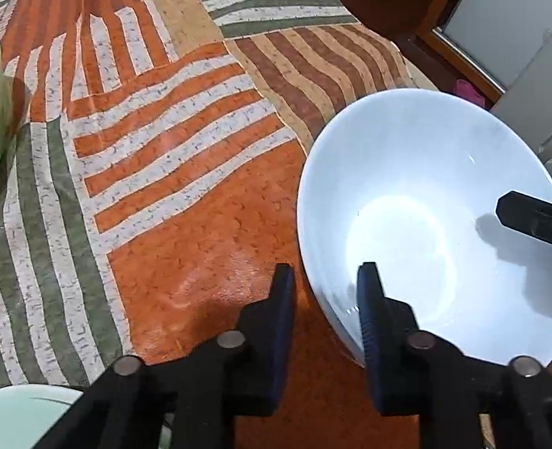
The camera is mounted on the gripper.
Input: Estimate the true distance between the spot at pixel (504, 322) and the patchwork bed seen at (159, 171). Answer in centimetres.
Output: The straight-line distance between the spot at pixel (504, 322) and the patchwork bed seen at (159, 171) is 19.3 cm.
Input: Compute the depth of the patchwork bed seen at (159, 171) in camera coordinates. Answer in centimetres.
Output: The patchwork bed seen at (159, 171) appears at a camera distance of 17.7 cm.
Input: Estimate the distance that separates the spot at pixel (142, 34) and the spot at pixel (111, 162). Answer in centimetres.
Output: The segment joining the spot at pixel (142, 34) and the spot at pixel (111, 162) has a length of 10.1 cm.
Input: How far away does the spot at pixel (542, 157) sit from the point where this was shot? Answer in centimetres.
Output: In camera coordinates, the spot at pixel (542, 157) has a depth of 62.5 cm.
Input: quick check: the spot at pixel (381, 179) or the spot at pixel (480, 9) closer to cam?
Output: In the comparison between the spot at pixel (381, 179) and the spot at pixel (480, 9), the closer to the camera is the spot at pixel (381, 179).
